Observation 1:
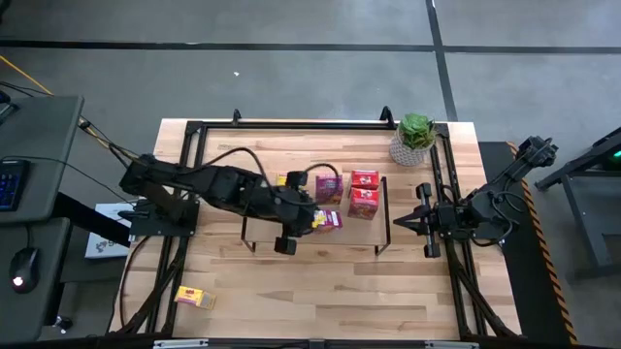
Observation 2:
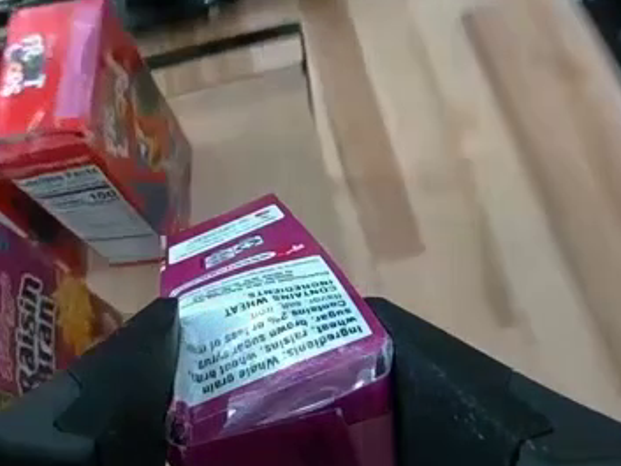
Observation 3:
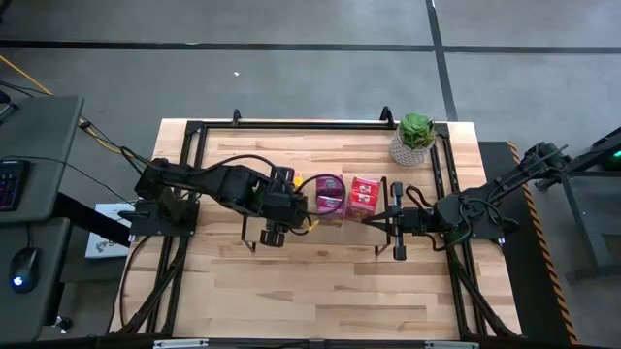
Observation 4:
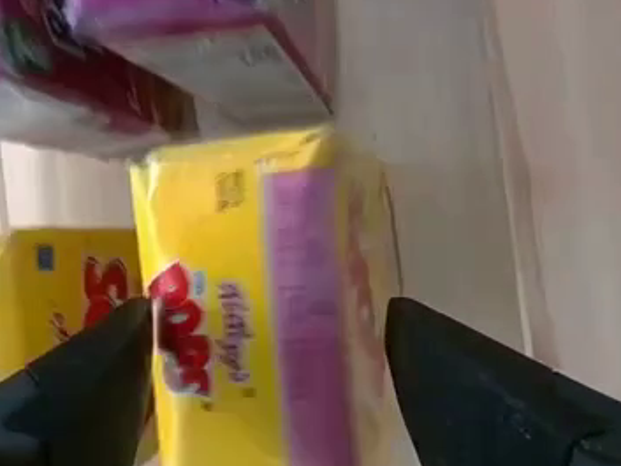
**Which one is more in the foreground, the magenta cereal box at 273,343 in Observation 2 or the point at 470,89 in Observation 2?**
the magenta cereal box at 273,343 in Observation 2

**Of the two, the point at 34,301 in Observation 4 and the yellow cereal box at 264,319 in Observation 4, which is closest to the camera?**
the yellow cereal box at 264,319 in Observation 4

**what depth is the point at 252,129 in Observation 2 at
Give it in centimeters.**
about 32.2 cm

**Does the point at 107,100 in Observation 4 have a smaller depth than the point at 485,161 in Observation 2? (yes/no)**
yes

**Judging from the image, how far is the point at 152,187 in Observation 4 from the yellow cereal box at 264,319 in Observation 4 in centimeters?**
about 3.3 cm

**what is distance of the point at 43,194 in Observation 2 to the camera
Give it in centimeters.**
about 20.7 cm

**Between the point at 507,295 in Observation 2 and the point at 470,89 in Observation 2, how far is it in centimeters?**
about 18.0 cm

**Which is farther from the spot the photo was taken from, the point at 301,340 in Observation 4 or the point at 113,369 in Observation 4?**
the point at 301,340 in Observation 4

